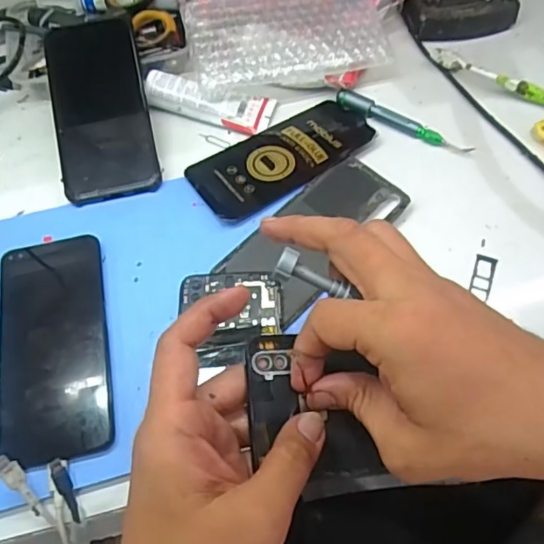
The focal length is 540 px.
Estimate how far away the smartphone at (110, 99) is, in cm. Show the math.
Opposite edges: (80, 23), (115, 198)
Physical size across the line of sight ≈ 15.0 cm
Size in the image = √((115 − 80)² + (198 − 23)²) = 178 px
Distance = focal length × physical size / size in the image = 540 × 15.0 / 178 = 45.5 cm
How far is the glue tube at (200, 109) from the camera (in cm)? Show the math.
Opposite edges: (144, 87), (271, 118)
Physical size across the line of sight ≈ 11.6 cm
Size in the image = √((271 − 144)² + (118 − 87)²) = 131 px
Distance = focal length × physical size / size in the image = 540 × 11.6 / 131 = 47.8 cm
